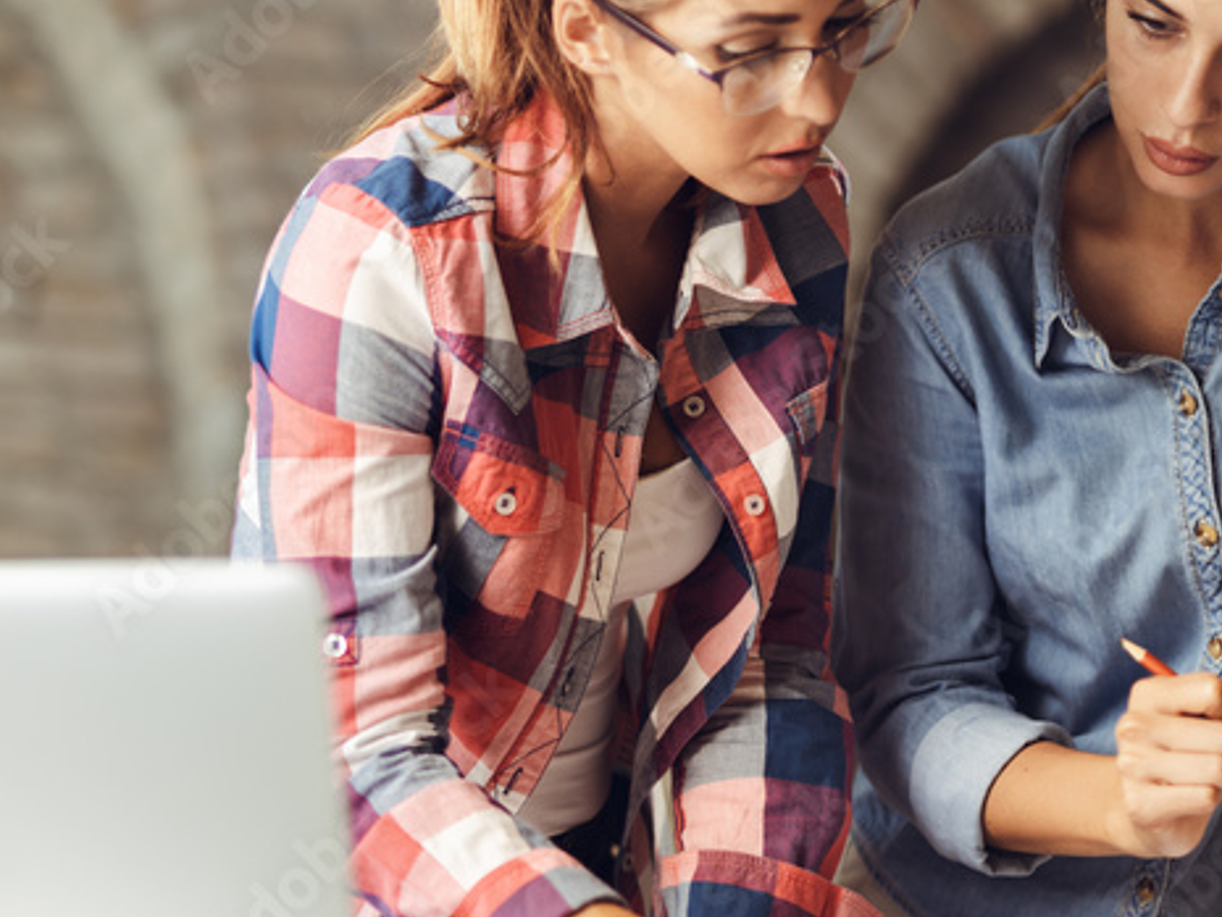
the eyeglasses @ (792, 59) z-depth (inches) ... 70.0
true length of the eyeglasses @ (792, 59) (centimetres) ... 14.5
